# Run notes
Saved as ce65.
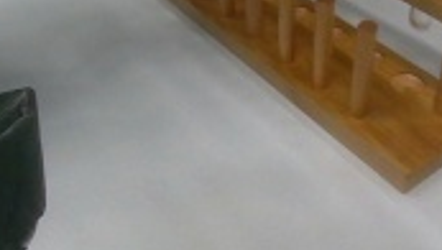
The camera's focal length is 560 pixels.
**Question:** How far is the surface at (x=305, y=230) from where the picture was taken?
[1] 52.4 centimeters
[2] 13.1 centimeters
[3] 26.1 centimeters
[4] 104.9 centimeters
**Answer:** [3]

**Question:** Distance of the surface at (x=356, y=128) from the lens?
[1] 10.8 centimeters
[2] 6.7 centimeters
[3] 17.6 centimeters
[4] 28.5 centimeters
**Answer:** [4]

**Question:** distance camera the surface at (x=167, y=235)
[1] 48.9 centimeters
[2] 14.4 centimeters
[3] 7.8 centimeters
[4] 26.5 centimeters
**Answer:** [4]

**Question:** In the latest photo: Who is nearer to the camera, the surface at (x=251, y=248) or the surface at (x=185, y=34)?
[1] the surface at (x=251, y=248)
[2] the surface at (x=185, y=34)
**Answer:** [1]

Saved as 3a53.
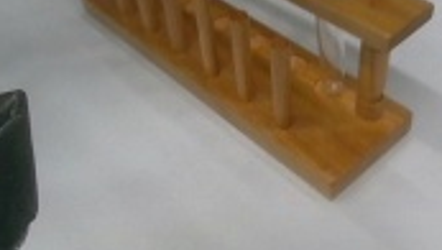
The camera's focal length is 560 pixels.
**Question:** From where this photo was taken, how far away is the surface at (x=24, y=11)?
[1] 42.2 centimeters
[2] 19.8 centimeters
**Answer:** [1]

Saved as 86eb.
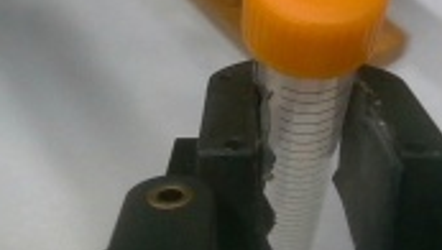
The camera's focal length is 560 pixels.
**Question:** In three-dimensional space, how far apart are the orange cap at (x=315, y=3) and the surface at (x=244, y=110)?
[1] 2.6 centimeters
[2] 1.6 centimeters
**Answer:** [1]

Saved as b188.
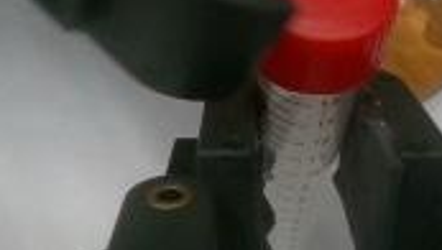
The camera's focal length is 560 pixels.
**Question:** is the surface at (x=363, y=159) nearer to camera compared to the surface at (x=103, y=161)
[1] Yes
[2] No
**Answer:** [1]

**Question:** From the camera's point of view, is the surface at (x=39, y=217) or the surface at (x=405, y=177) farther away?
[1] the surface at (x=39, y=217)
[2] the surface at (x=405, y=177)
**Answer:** [1]

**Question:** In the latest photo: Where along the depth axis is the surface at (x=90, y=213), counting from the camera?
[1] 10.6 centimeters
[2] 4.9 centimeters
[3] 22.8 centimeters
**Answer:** [3]

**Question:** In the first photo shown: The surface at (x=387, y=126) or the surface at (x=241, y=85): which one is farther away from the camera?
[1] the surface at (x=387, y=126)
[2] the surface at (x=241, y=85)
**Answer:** [2]

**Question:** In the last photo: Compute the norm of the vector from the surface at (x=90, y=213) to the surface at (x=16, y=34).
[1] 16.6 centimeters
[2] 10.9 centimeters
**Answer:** [2]

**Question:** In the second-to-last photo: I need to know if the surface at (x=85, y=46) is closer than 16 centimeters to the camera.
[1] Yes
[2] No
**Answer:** [2]

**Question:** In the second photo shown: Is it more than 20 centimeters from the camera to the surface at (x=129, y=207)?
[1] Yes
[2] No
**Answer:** [1]

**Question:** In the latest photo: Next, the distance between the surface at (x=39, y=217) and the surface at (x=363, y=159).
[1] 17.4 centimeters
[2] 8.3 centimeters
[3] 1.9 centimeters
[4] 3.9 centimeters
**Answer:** [1]

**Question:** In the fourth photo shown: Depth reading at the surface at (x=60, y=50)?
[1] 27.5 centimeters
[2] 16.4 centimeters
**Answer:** [1]

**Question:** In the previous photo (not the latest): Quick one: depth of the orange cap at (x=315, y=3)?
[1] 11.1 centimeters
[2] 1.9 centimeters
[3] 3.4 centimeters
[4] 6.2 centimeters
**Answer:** [4]

